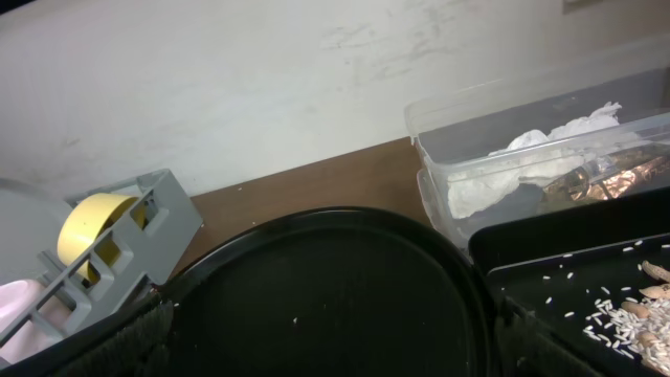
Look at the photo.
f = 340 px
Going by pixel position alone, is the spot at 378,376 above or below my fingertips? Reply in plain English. The spot at 378,376 appears below the fingertips in the picture.
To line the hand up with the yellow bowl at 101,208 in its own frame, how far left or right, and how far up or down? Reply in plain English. Move the gripper 27.9cm left and 12.0cm down.
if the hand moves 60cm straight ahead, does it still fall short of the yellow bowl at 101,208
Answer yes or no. no
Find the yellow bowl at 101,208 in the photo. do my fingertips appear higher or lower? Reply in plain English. In the photo, the fingertips appear lower than the yellow bowl at 101,208.
